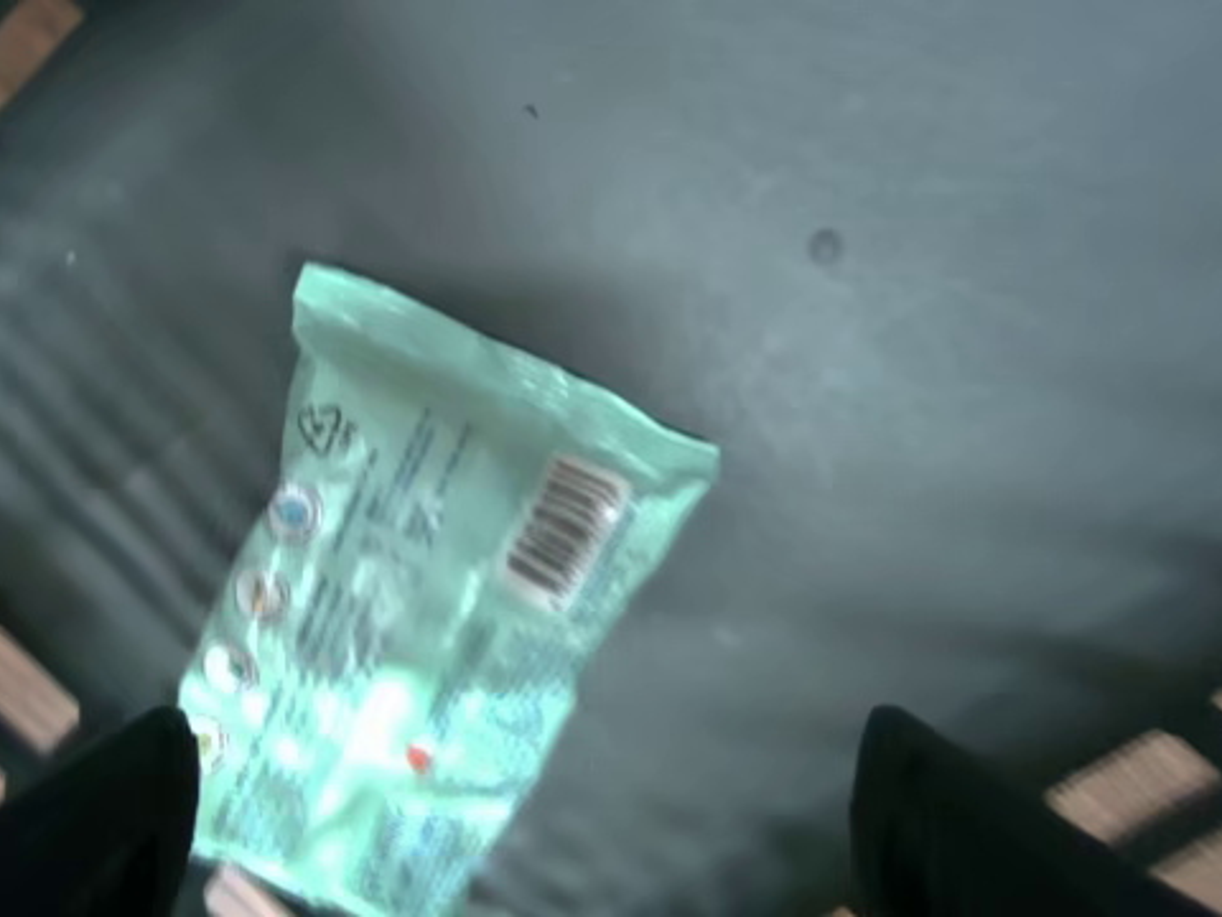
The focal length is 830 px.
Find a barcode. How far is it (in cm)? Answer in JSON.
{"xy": [584, 497], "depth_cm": 15.9}
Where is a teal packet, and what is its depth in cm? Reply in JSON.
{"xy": [459, 543], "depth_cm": 16.0}
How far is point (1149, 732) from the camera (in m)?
0.162
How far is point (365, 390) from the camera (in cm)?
15.8
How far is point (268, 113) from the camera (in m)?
0.161
